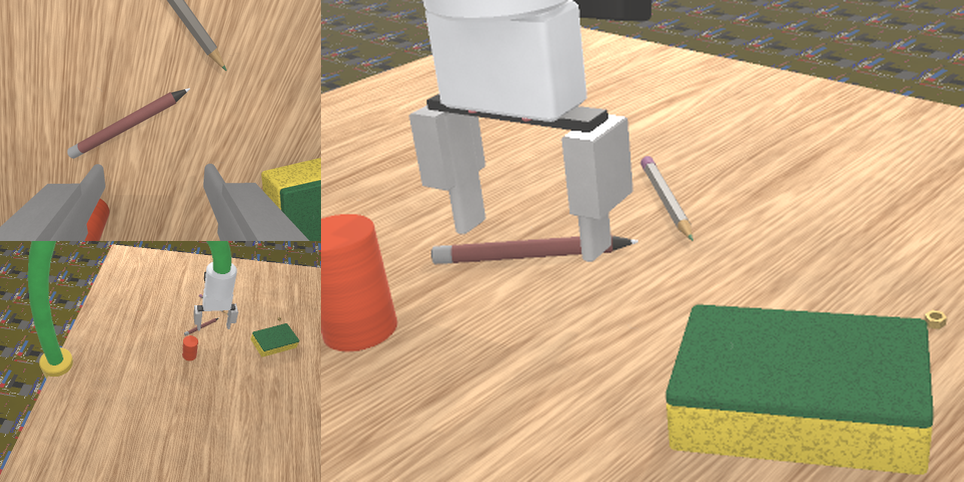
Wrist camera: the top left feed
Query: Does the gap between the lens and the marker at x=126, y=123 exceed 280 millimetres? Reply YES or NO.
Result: NO
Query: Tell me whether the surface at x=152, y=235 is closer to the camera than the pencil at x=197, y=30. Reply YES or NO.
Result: NO
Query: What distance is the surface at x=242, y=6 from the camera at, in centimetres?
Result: 12 centimetres
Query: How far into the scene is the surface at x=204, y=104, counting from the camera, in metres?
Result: 0.14 metres
